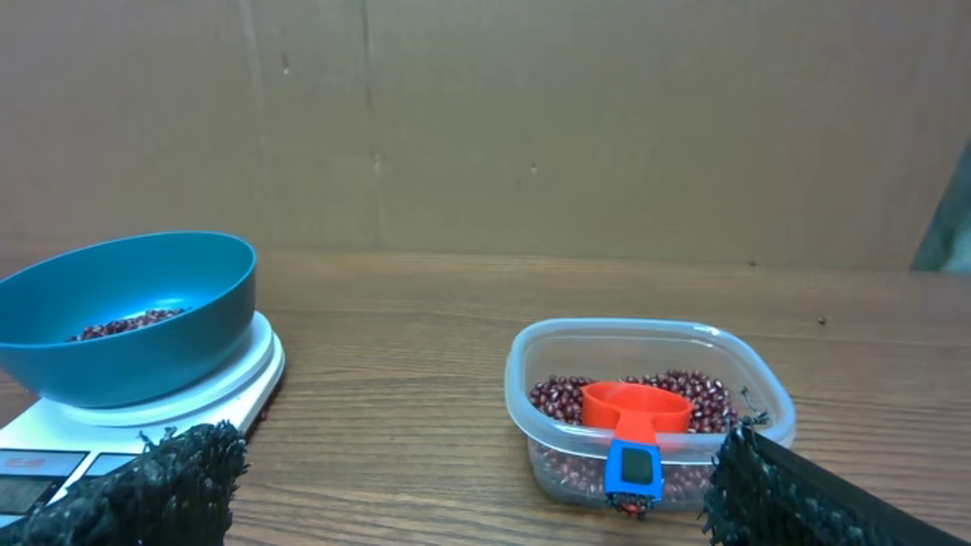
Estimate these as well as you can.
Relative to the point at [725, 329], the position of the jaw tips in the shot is lower.
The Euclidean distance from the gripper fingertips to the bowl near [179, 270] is 16.4 in.
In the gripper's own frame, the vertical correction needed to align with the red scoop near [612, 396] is 5.0 in down.
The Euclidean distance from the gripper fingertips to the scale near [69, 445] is 13.6 in.
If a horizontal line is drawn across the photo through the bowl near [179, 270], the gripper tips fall below it.
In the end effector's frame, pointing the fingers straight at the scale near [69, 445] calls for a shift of 10.3 in left and 6.2 in down.
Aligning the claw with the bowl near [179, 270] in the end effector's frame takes 10.3 in left and 4.0 in down.
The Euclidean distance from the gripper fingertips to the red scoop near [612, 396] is 9.0 in.
